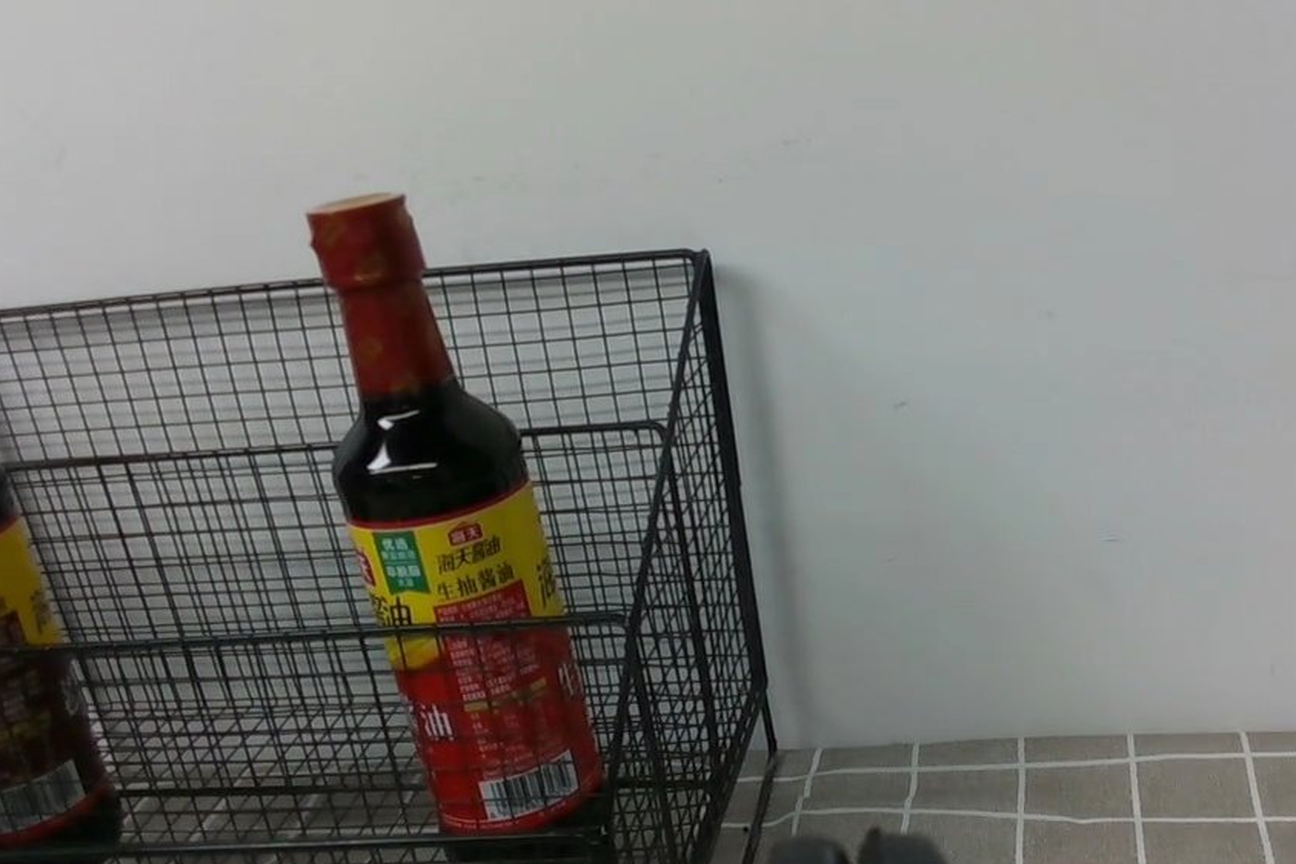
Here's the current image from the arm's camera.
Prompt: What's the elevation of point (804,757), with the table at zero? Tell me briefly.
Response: Its height is 0.000 m.

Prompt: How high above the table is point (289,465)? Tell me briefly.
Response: Its height is 0.158 m.

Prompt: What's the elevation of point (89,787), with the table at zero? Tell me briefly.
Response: Its height is 0.078 m.

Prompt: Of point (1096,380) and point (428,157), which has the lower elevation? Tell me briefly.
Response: Point (1096,380) is lower.

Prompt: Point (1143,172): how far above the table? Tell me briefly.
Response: Its height is 0.250 m.

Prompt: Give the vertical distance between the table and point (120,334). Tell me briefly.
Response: Its height is 0.225 m.

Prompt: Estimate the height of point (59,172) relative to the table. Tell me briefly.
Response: It's 0.296 m up.

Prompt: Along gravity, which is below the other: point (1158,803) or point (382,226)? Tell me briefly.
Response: Point (1158,803) is lower.

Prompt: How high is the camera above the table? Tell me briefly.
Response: The camera is at 0.357 m.

